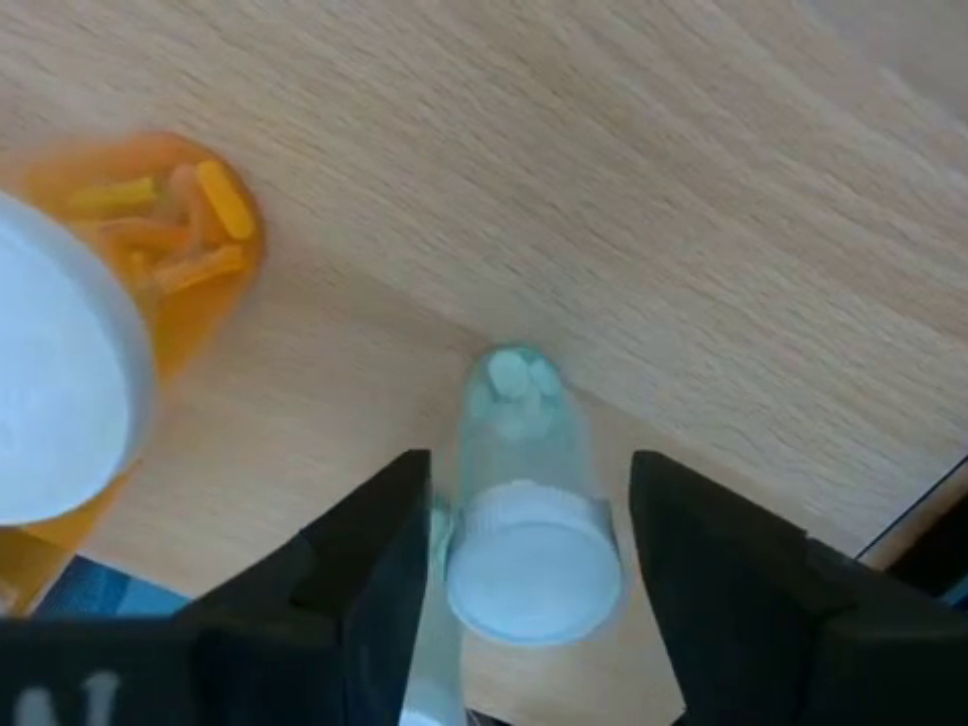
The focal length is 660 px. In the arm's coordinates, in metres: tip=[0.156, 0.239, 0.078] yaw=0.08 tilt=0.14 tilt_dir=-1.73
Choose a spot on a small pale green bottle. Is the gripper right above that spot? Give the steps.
Small pale green bottle: at (521, 495)
Spot straight below the gripper: (542, 472)
Gap right in the picture ≈ -0.005 m
Gap up in the picture ≈ 0.006 m (measured parallel to the ground, though from here the point appears below the landing spot)
Picture right, in the arm's axes = (cos(yaw), sin(yaw)) = (cos(0.08), sin(0.08)) = (0.997, 0.080)
Picture up, in the arm's axes = (-sin(yaw), cos(yaw)) = (-0.080, 0.997)
Move = gap right · picture right + gap up · picture up = -0.005 · (0.997, 0.080) + 0.006 · (-0.080, 0.997) = (-0.005, 0.006) m
New position = tip + move = (0.156, 0.239) + (-0.005, 0.006) = (0.151, 0.245) m
Distance to move = √((-0.005)² + 0.006²) = 0.008 m
Lined up (within 0.02 m)? 0.008 < 0.02, so yes
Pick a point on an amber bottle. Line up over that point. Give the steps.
Amber bottle: at (166, 222)
Spot straight below the gripper: (542, 472)
Gap right in the picture ≈ -0.072 m
Gap up in the picture ≈ 0.032 m
Picture right, in the arm's axes = (cos(yaw), sin(yaw)) = (cos(0.08), sin(0.08)) = (0.997, 0.080)
Picture up, in the arm's axes = (-sin(yaw), cos(yaw)) = (-0.080, 0.997)
Move = gap right · picture right + gap up · picture up = -0.072 · (0.997, 0.080) + 0.032 · (-0.080, 0.997) = (-0.074, 0.026) m
New position = tip + move = (0.156, 0.239) + (-0.074, 0.026) = (0.082, 0.265) m
Distance to move = √((-0.074)² + 0.026²) = 0.078 m
Lined up already (within 0.02 m)? 0.078 ≥ 0.02, so no
